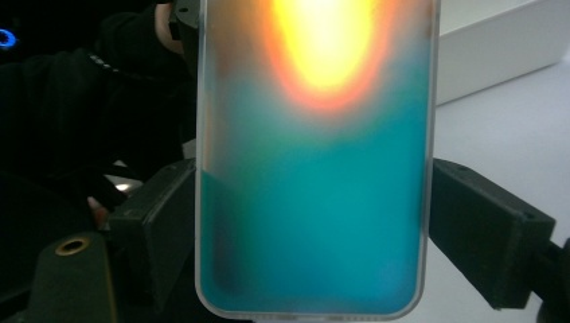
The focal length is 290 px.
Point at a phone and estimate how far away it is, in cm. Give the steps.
Location: (315, 66)
Edges: (198, 157), (430, 161)
Apparent size = √((430 - 198)² + (161 - 157)²) = 232 px
Real size ≈ 6.7 cm
Depth = focal length × real size / apparent size = 290 × 6.7 / 232 = 8.4 cm
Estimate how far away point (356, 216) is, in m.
0.083
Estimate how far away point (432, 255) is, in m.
0.237
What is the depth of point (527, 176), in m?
0.257
